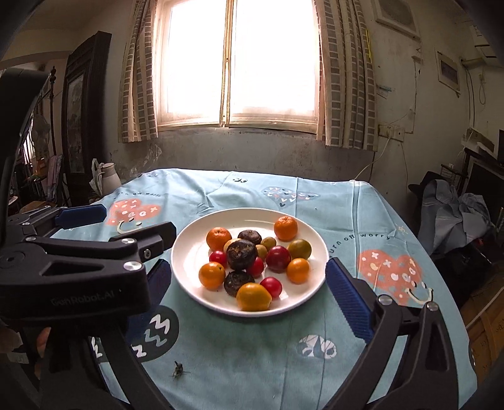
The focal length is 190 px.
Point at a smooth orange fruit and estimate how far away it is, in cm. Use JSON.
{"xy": [298, 269], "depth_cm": 26.0}
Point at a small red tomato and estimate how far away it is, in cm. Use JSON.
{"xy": [273, 286], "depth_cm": 23.6}
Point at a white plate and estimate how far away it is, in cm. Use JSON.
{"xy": [189, 251], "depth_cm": 31.8}
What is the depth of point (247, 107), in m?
1.019
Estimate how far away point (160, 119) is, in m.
1.109
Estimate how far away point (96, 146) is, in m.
1.160
